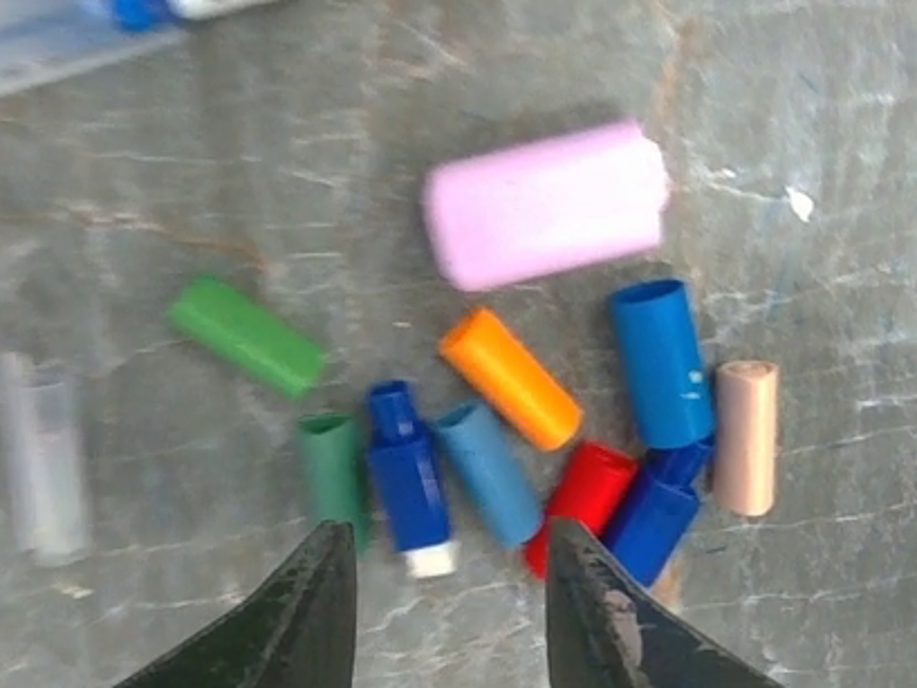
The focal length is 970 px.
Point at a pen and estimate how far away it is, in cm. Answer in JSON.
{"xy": [72, 25], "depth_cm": 16.8}
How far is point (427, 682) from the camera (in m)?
0.23
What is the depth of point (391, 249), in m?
0.19
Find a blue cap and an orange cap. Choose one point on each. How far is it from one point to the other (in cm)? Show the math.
Blue cap: at (469, 433), depth ≈ 19.3 cm
Orange cap: at (483, 350), depth ≈ 18.8 cm
Offset across the image ≈ 1.6 cm
Depth offset = 19.3 − 18.8 = 0.5 cm
Distance = √(offset across the image² + depth offset²) = √(1.6² + 0.5²) = 1.7 cm
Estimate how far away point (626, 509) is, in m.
0.20
